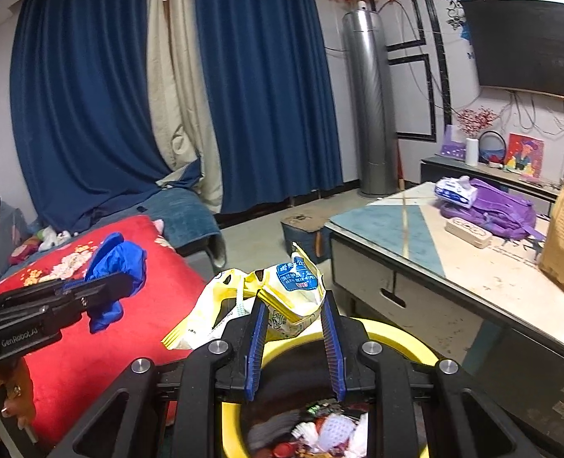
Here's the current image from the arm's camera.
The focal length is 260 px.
From where this photo was taken, how far away is the spot at pixel (161,290)? Tell me briefly.
Roughly 1.2 ft from the viewpoint.

Find the real distance, not the image one, between the spot at pixel (331,426) and the spot at pixel (161,290). Tell me briefly.
1.2 ft or so.

Which of the spot at pixel (371,120) or the spot at pixel (302,247) is the shorter distance from the camera? Answer in a sentence.
Pretty sure it's the spot at pixel (302,247).

Say the depth of the spot at pixel (255,247). Tell me briefly.
Approximately 5.8 ft.

What is the depth value of the spot at pixel (331,426)? Answer in a sentence.
The depth is 1.1 ft.

am i right that the spot at pixel (374,138) is further from camera than the spot at pixel (385,378)
(yes/no)
Yes

For the log: distance between the spot at pixel (255,247) and the spot at pixel (302,247)? Tell me briefly.
Roughly 1.5 ft.

